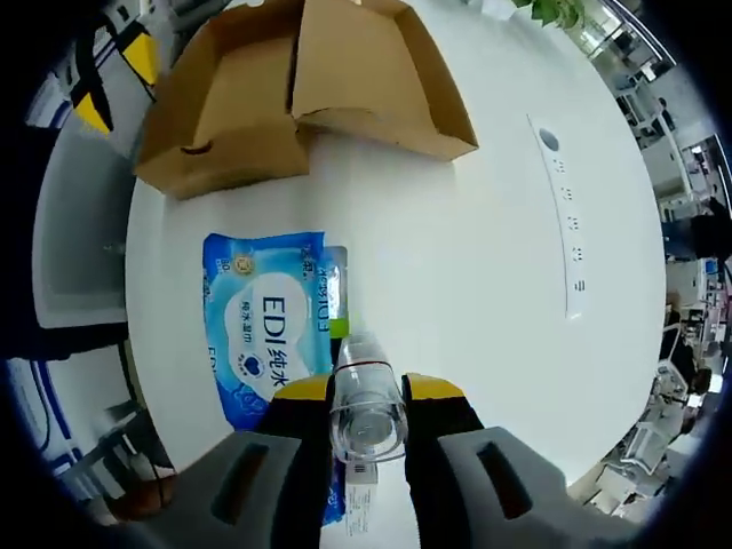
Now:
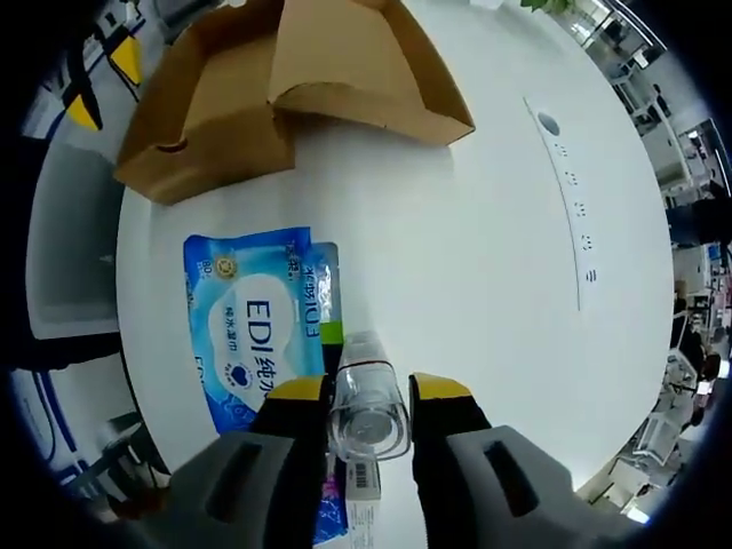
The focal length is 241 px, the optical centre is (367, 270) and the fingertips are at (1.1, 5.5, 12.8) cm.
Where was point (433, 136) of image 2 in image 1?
[439, 152]
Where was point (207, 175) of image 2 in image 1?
[225, 176]
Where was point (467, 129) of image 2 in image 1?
[471, 148]
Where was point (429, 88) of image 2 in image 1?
[439, 112]
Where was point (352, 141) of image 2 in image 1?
[365, 152]
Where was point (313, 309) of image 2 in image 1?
[325, 306]
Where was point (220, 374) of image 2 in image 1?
[233, 364]
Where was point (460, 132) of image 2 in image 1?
[464, 149]
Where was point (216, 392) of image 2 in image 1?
[228, 381]
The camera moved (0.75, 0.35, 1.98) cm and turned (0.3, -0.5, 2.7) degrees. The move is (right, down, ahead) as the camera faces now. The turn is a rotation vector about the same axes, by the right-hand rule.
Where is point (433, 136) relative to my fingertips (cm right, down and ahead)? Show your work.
Match in image 1: (439, 152)
Lens distortion: too large to triangulate
Depth ≈ 17.3 cm
Right of the camera ≈ 5.5 cm
Down from the camera ≈ -11.2 cm
From the fingertips = (right, down, depth) - fingertips = (5.5, -11.2, 17.3) - (1.1, 5.5, 12.8) = (4.4, -16.7, 4.5) cm
If I closed now, would that point be between the fingertips? no
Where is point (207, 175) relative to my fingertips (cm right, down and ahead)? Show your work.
Match in image 1: (225, 176)
Lens distortion: too large to triangulate
Depth ≈ 16.5 cm
Right of the camera ≈ -13.9 cm
Down from the camera ≈ -8.3 cm
From the fingertips = (right, down, depth) - fingertips = (-13.9, -8.3, 16.5) - (1.1, 5.5, 12.8) = (-15.0, -13.8, 3.7) cm
If I closed now, would that point be between the fingertips? no
